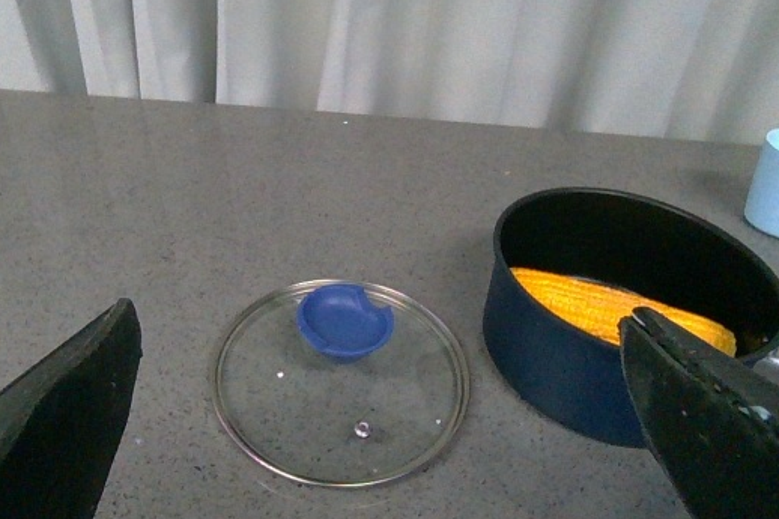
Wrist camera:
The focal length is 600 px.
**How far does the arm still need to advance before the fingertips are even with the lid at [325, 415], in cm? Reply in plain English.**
The lid at [325, 415] lies ahead of the gripper tips, along the gripper axis, by 17.8 cm.

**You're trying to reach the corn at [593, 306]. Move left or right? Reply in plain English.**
To line up with the corn at [593, 306], the gripper must shift right.

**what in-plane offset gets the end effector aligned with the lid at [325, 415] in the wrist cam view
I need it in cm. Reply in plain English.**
In the wrist camera view, aligning the jaws with the lid at [325, 415] takes a move of 0.5 cm left and 23.4 cm down.

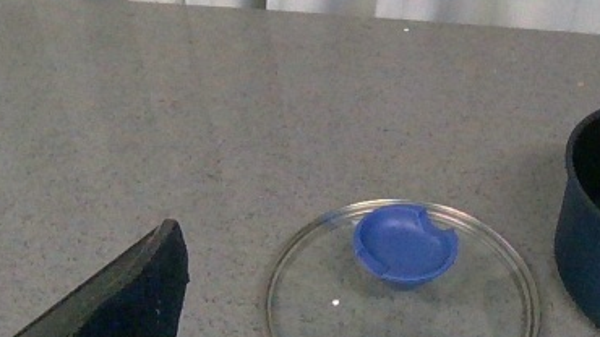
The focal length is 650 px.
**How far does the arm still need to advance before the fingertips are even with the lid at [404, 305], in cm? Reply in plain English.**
The lid at [404, 305] lies ahead of the gripper tips, along the gripper axis, by 20.7 cm.

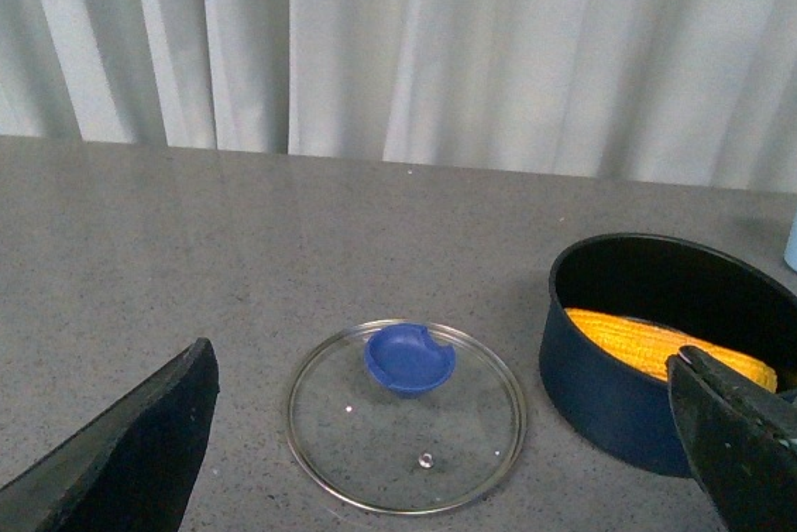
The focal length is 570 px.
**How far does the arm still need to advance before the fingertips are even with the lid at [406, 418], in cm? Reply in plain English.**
The lid at [406, 418] lies ahead of the gripper tips, along the gripper axis, by 20.3 cm.

